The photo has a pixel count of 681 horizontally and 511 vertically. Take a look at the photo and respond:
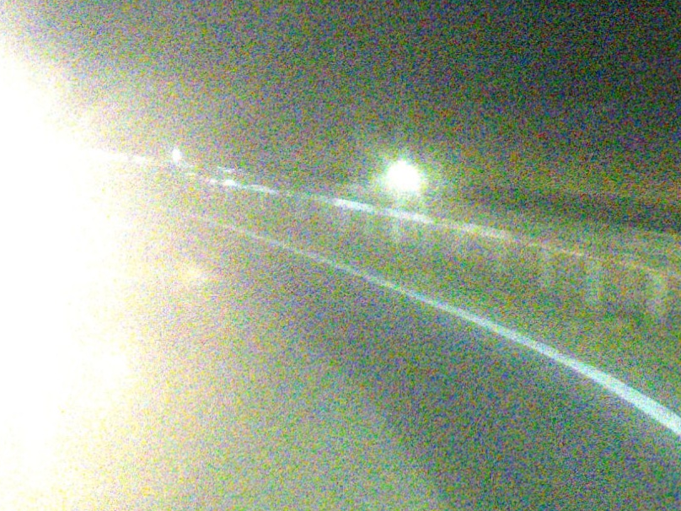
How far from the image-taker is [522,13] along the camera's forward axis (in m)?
44.2

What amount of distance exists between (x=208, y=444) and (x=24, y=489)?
145cm

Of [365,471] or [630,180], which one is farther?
[630,180]

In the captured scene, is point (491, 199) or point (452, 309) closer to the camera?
point (452, 309)

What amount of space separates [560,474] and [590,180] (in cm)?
1900

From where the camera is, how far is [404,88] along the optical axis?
170 ft

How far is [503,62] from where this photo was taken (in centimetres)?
4552

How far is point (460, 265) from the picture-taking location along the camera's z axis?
29.4 m

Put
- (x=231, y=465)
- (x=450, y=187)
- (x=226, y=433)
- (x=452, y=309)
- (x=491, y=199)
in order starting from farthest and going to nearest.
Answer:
(x=450, y=187)
(x=491, y=199)
(x=452, y=309)
(x=226, y=433)
(x=231, y=465)

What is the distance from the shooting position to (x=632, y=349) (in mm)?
19801

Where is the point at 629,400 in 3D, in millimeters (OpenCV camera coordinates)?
(1676, 835, 16805)

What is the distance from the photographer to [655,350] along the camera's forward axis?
1936 centimetres

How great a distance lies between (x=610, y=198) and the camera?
1200 inches

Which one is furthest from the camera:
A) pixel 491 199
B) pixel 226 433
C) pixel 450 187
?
pixel 450 187

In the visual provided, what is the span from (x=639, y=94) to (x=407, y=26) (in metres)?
20.7

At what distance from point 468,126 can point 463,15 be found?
7794 millimetres

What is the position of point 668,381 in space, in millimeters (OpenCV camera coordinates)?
(1967, 748, 17350)

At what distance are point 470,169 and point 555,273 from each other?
975 cm

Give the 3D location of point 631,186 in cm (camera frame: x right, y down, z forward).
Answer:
(302, -71, 2995)

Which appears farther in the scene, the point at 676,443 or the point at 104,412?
the point at 104,412

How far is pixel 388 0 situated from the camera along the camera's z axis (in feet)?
194

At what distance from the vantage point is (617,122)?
1334 inches

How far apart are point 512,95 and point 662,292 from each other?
55.8ft
